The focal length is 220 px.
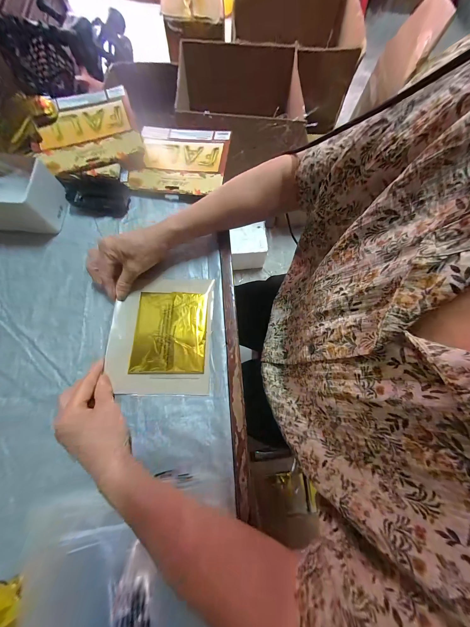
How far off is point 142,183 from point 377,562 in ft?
1.941

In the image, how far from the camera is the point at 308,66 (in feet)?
2.921

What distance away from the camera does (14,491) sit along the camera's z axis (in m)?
0.297

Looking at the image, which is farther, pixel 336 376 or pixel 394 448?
pixel 336 376

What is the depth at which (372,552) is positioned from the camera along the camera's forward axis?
0.585 ft

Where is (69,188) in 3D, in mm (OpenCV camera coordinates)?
(-315, -238, 415)

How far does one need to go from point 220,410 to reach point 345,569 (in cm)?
20.1

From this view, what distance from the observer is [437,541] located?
138mm

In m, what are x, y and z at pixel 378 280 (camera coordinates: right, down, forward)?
(0.133, -0.030, 0.202)

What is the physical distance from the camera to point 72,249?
40.3cm

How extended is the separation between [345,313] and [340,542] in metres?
0.208

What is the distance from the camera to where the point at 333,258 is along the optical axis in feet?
0.864

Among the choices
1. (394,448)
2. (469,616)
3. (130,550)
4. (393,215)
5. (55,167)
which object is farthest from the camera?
(55,167)

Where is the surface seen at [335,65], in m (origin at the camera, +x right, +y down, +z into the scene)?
(0.426, -1.051, 0.928)

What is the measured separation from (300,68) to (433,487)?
1341 mm

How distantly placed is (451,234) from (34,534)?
1.788 feet

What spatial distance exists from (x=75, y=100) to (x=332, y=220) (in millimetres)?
540

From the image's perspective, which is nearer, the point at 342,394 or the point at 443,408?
the point at 443,408

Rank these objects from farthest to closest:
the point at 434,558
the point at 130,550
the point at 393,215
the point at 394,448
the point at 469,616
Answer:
the point at 130,550, the point at 393,215, the point at 394,448, the point at 434,558, the point at 469,616

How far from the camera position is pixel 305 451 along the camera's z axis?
25.3cm

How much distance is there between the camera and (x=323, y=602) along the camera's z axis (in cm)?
17.0

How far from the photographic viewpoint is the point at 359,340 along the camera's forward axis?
212mm

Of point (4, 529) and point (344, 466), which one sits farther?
point (4, 529)
